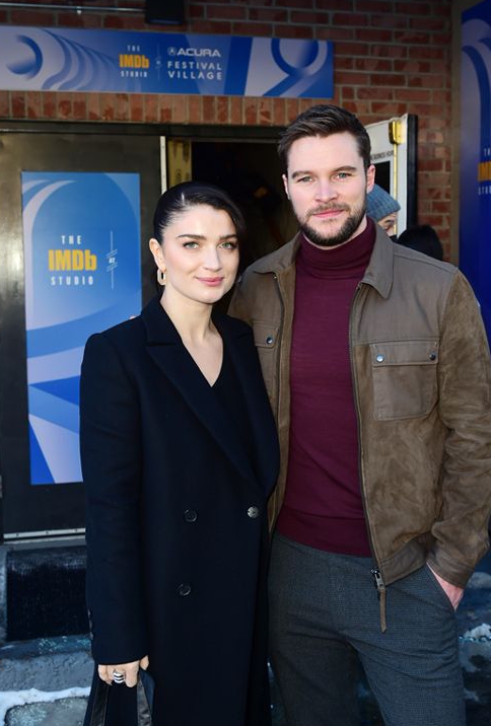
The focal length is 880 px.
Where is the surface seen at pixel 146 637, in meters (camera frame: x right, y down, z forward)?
(-0.25, 0.69, 2.21)

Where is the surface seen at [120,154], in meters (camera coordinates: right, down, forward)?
(-0.76, -1.26, 5.36)

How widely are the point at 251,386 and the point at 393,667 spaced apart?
84 centimetres

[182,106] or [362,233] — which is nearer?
[362,233]

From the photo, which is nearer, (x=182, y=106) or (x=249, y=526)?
(x=249, y=526)

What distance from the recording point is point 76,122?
522 cm

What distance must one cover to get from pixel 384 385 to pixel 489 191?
333cm

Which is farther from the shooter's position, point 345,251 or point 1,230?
point 1,230

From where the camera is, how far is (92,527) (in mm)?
2171

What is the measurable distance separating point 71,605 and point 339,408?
316cm

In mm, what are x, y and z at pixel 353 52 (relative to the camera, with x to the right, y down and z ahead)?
(674, -1939, 5556)

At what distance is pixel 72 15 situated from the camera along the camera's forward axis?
5.12 m

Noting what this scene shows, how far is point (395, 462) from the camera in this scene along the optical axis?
7.58 ft

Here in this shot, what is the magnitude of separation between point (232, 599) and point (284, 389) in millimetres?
579

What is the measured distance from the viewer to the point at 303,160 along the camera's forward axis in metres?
2.36

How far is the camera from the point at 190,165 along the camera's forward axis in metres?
5.48

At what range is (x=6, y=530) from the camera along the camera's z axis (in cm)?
537

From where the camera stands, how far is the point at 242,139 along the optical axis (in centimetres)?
549

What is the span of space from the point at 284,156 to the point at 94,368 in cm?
80

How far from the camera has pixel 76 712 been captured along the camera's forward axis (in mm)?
3640

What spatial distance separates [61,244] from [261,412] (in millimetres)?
3305
